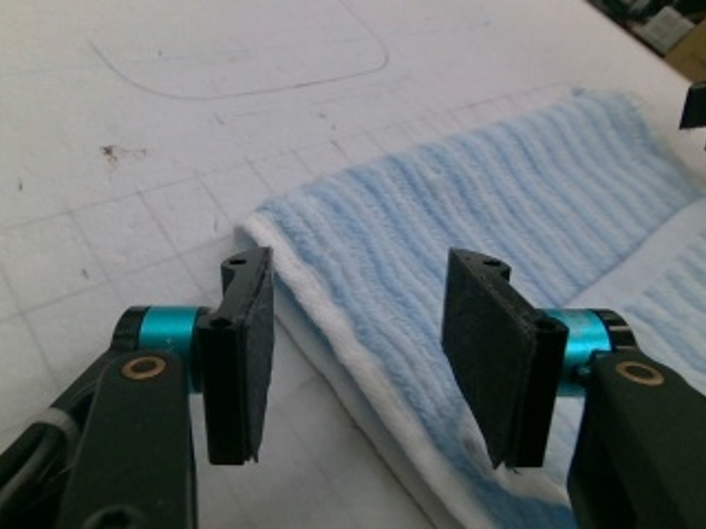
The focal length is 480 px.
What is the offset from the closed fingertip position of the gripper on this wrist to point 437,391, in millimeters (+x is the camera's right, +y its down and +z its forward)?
(20, 23, 4)

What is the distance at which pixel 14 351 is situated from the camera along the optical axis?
9.7cm

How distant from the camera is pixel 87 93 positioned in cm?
14.8

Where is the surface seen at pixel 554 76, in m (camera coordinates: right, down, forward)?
(0.133, -0.125, 0.327)

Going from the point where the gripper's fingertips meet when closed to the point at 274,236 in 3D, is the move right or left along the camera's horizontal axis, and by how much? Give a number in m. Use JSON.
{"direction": "left", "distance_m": 0.023}

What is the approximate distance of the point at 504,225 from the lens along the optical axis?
7.83 inches

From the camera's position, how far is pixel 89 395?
0.215 feet

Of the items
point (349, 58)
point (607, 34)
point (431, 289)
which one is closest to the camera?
point (431, 289)

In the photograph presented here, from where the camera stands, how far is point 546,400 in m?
0.075

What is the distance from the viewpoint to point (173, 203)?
13.7 cm

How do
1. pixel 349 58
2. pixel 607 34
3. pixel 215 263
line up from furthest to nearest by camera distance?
pixel 607 34 > pixel 349 58 > pixel 215 263

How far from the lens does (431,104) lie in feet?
0.773

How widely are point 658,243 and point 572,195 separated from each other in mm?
50

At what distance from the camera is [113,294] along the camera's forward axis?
0.114 meters

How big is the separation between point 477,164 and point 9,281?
0.176m

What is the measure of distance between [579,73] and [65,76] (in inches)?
12.96

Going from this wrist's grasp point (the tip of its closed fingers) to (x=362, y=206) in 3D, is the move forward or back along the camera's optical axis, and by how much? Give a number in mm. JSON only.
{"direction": "forward", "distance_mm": 52}

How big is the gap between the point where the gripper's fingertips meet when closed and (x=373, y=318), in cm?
2.4

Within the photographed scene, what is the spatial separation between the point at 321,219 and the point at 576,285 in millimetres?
110

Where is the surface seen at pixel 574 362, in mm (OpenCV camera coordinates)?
(35, 16, 79)

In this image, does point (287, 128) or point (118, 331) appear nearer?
point (118, 331)

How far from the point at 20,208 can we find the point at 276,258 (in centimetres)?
6.7

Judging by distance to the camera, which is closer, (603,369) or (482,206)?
(603,369)

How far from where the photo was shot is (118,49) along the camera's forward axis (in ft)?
0.545

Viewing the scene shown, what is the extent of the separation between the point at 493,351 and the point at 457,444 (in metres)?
0.034

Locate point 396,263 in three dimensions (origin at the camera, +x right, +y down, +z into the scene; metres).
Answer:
(0.013, 0.000, 0.155)

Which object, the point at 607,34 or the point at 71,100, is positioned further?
the point at 607,34
